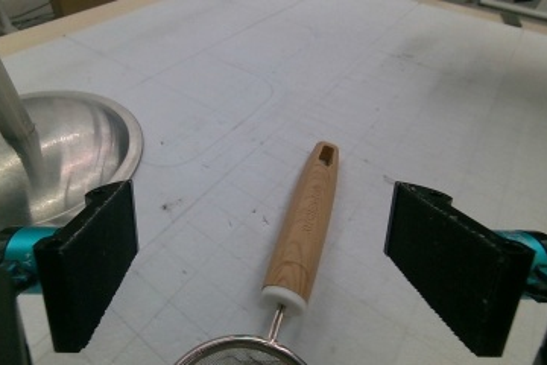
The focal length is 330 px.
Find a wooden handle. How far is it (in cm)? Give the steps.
Pixel: (304, 225)
Edge pixels: (285, 219), (327, 230)
Apparent size = sqrt((327 - 285)**2 + (230 - 219)**2) = 43 px
True size ~ 2.3 cm
Depth = focal length * true size / apparent size = 330 * 2.3 / 43 = 17.7 cm
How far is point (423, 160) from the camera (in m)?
0.236
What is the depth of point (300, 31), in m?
0.379
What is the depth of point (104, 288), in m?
0.080
